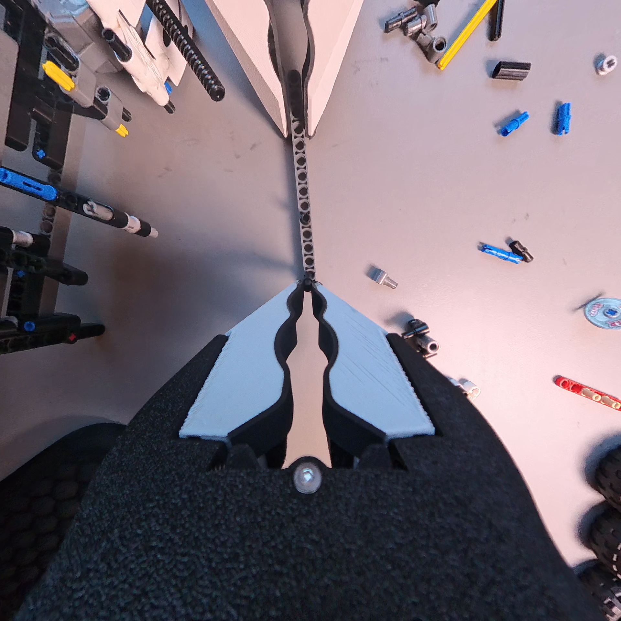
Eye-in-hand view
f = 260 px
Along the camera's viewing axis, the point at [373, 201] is 160 millimeters out.
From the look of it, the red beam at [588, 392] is 180 millimeters from the camera.
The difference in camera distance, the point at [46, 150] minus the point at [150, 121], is -28 millimeters.
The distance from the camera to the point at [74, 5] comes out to 101 millimeters.
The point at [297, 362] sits 181 millimeters from the camera.
